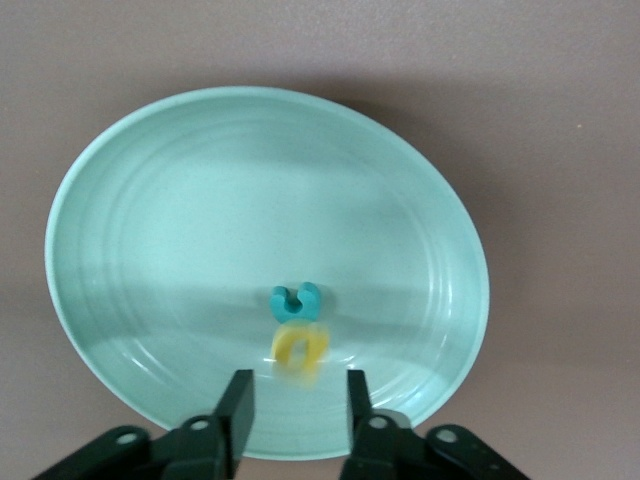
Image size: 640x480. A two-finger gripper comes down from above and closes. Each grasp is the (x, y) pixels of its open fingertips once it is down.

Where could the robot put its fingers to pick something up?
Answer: [[250, 297], [339, 316]]

